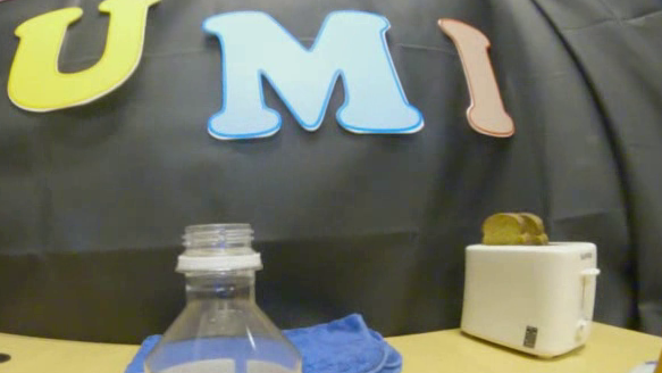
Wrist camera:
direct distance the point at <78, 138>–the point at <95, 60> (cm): 18
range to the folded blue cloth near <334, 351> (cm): 46
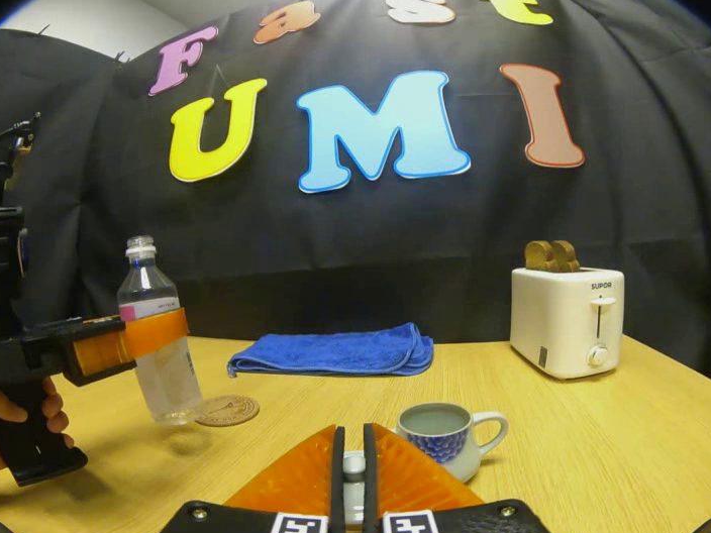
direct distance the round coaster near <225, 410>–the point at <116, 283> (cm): 61
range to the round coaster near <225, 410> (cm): 35
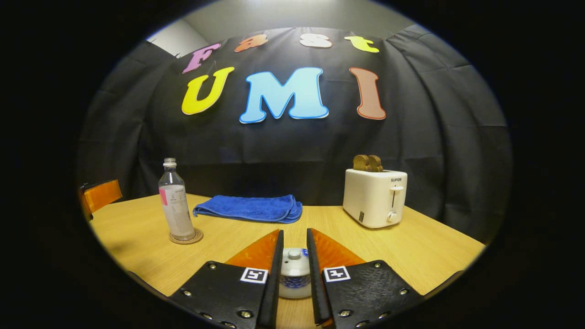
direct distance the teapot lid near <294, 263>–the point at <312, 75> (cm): 70
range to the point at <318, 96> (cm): 52
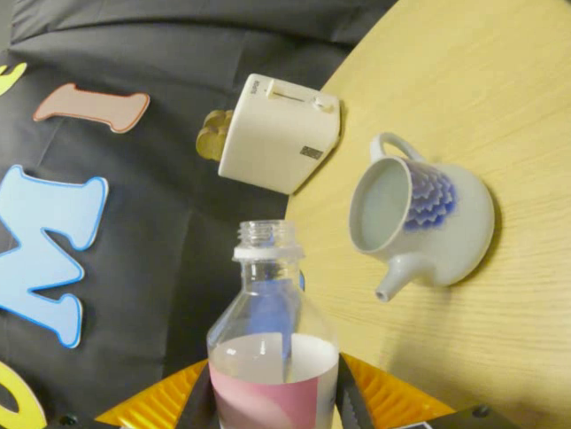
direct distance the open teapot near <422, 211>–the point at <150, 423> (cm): 16
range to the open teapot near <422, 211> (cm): 13
